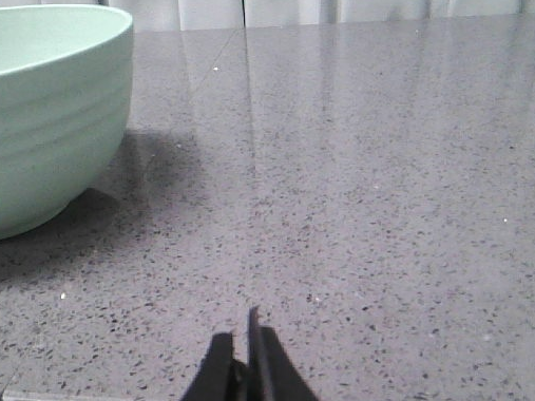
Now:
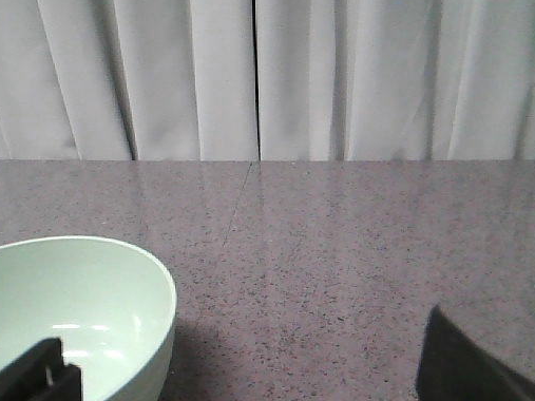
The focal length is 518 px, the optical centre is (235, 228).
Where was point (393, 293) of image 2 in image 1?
[389, 102]
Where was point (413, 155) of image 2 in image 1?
[410, 15]
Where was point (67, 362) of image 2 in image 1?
on the gripper
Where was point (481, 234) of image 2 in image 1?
[486, 60]
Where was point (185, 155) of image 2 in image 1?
[163, 27]
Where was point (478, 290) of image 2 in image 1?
[483, 95]
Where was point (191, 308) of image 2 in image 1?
[165, 122]
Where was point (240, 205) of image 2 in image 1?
[222, 56]
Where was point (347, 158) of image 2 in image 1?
[339, 21]
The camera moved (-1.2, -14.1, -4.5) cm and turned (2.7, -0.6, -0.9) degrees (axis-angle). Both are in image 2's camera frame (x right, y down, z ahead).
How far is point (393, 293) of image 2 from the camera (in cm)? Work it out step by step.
Match in image 1: (389, 102)
Lens distortion: small
With the camera's turn undone = (389, 102) rotated by (-2.7, 0.6, 0.9) degrees = (395, 130)
Disparity in y = 130 - 293 = -163 px
Pixels from centre = 130 - 228 = -98 px
Depth = (focal length * move down - pixels from centre * move ahead) / disparity = (518 * (-14.1) - (-98) * (-4.5)) / (-163) = (-7303.8 - 441) / (-163) = -7744.8 / (-163) = 47.5 cm
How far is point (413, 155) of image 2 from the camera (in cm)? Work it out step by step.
Match in image 1: (410, 15)
Lens distortion: small
With the camera's turn undone = (410, 15) rotated by (-2.7, 0.6, 0.9) degrees = (416, 45)
Disparity in y = 45 - 155 = -110 px
Pixels from centre = 45 - 228 = -183 px
Depth = (focal length * move down - pixels from centre * move ahead) / disparity = (518 * (-14.1) - (-183) * (-4.5)) / (-110) = (-7303.8 - 823.5) / (-110) = -8127.3 / (-110) = 73.9 cm
